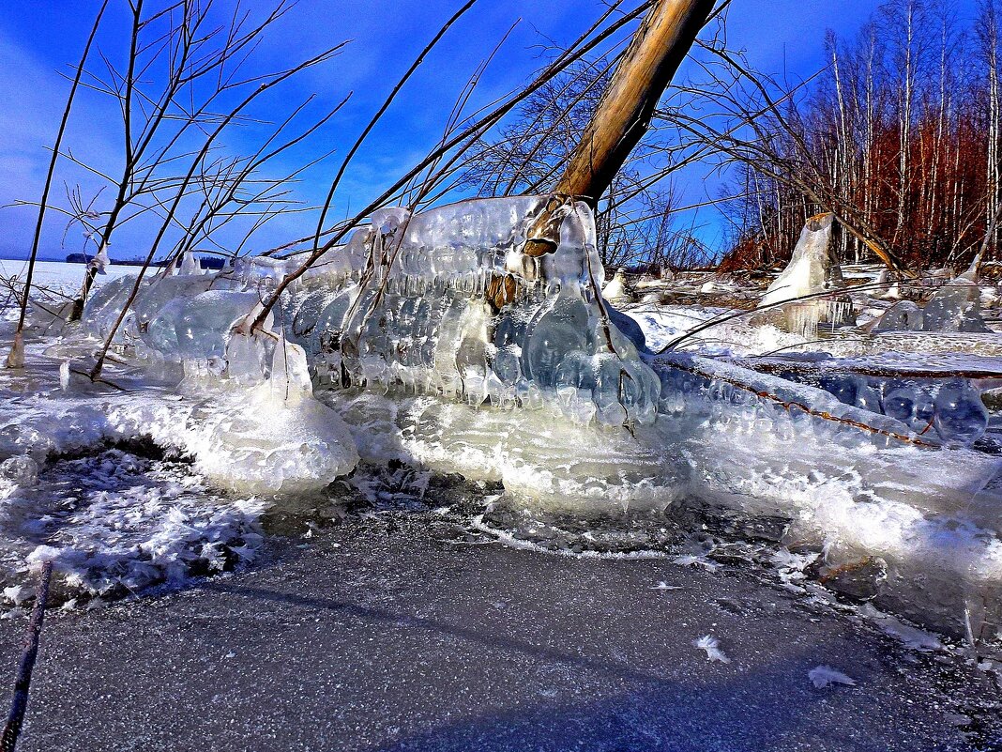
The estimated depth of the ice formation near [809, 280] from the camera is 12.0 feet.
Pixel [534, 342] lies at roughly 6.3 feet from the camera.
The estimated distance from pixel [171, 441] to the ice formation near [809, 280] is 9.9 feet.
Seen from the camera, pixel [499, 270] lies at a depth of 6.7 feet.
